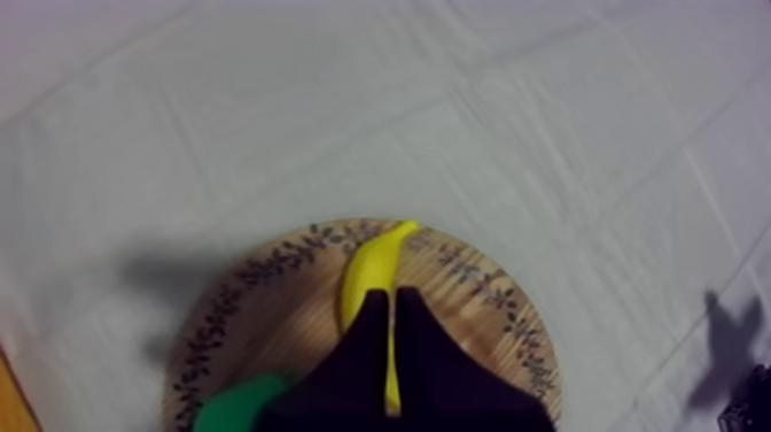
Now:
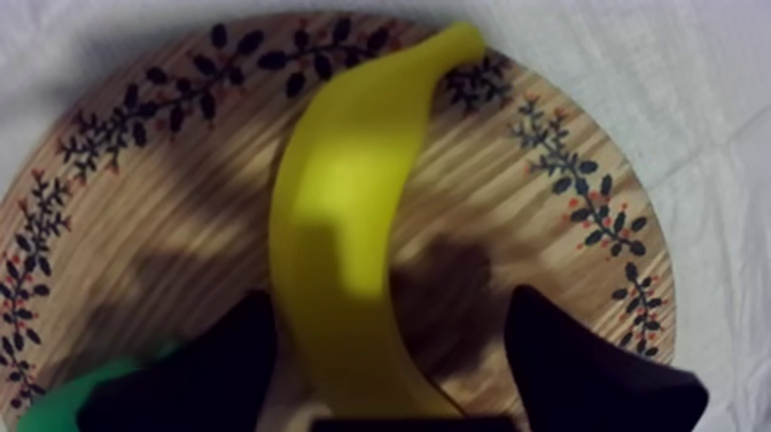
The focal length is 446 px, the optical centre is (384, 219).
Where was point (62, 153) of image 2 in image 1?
[239, 277]
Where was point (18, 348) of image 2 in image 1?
[193, 379]
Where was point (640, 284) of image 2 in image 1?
[519, 322]
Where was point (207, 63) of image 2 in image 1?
[309, 240]
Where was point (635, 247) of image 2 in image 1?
[510, 304]
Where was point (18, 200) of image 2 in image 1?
[211, 298]
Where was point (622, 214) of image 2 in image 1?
[498, 288]
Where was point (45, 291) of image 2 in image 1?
[219, 344]
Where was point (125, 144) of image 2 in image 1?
[272, 273]
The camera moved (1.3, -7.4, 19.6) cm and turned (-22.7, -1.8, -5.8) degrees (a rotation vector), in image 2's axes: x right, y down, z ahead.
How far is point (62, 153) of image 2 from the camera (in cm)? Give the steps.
Match in image 1: (239, 277)
Lens distortion: too large to triangulate
Depth by eye: about 12.1 cm
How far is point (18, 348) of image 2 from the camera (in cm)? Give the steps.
Match in image 1: (193, 379)
Lens distortion: too large to triangulate
Depth by eye: about 13.2 cm
